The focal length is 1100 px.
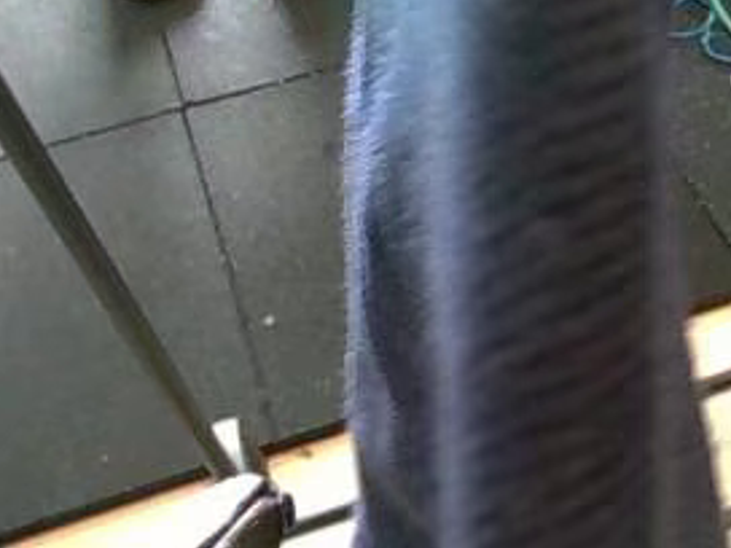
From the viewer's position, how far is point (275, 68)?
1.272m

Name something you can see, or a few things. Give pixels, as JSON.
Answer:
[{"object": "navy fabric", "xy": [538, 269]}]

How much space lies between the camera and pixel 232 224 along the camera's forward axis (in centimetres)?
113.2

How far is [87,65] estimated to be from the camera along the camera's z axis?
1305mm

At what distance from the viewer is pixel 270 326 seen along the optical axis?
1.047m
